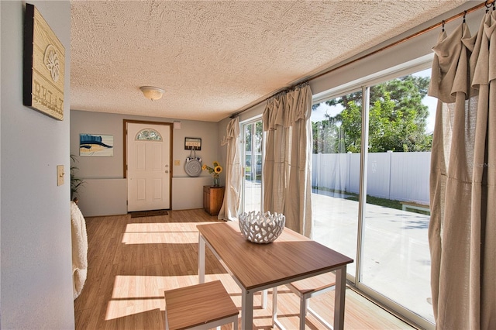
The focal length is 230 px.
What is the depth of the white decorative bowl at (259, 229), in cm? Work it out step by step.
Opposite edges: (238, 226), (285, 226)
Real span ≈ 26.6 cm
Span in the image = 285 - 238 = 47 px
Depth = focal length · real span / span in the image = 230 · 26.6 / 47 = 130.2 cm
